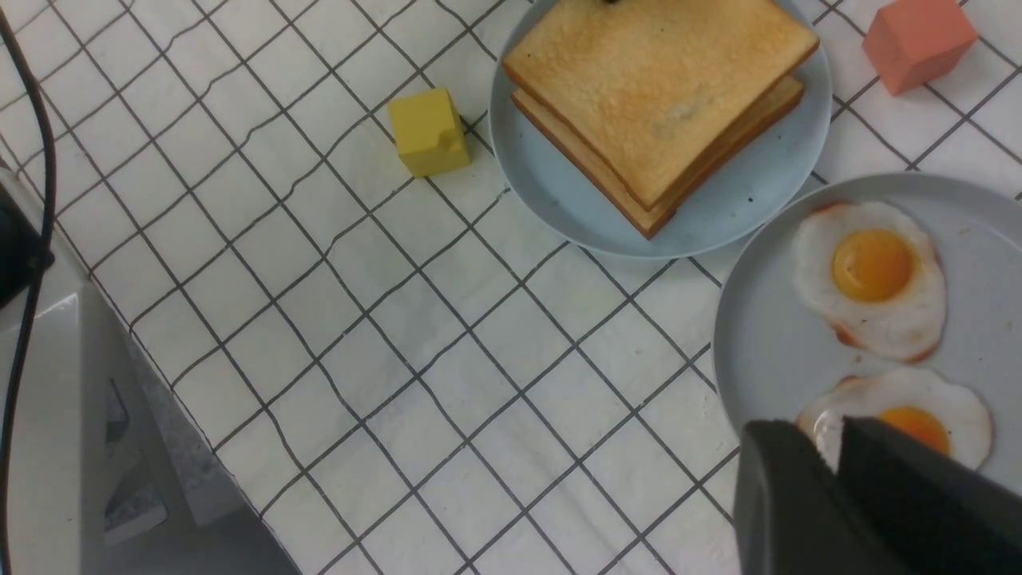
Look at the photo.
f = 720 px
Which object is smaller, the yellow cube near [424, 114] or the fried egg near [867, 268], in terms of real physical size? The yellow cube
Image question: is the fried egg up or down from the grey plate near [782, 360]? Up
left or right: which way does the yellow cube near [424, 114] go to reach the fried egg? Right
Where the yellow cube near [424, 114] is the reference, is the grey plate near [782, 360] right or left of it in the photo? Right
right or left: where does the yellow cube near [424, 114] have to go to get to the light-blue plate near [764, 174]? Right
The fried egg stays where it is. Does the yellow cube near [424, 114] need to move up or down in the image to get there? Down
Down or up in the picture: which way must the grey plate near [782, 360] go to end up at the light-blue plate near [764, 174]? Up
